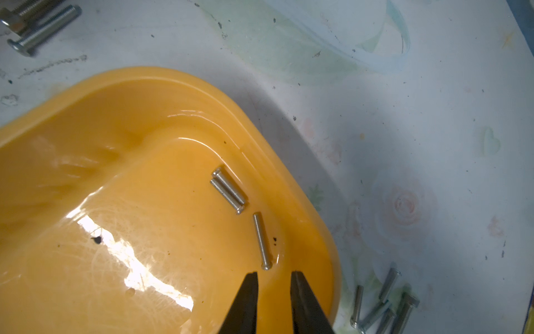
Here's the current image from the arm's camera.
Find the left/right offset of the silver-grey metal screw at (215, 183) relative to the tips of the gripper. Use a full sentence. The left/right gap between the gripper fingers and the silver-grey metal screw at (215, 183) measures 4.4 centimetres left.
What's the distance to the silver-grey metal screw at (215, 183) from the camera position? Use a full sentence. The image puts the silver-grey metal screw at (215, 183) at a depth of 14.8 centimetres.
How far above or below the gripper's pointing line is the silver-grey metal screw at (215, 183) in the wrist camera image? Use a full sentence. In the tool frame, the up-or-down offset from the tool line to the silver-grey metal screw at (215, 183) is 1.5 centimetres up.
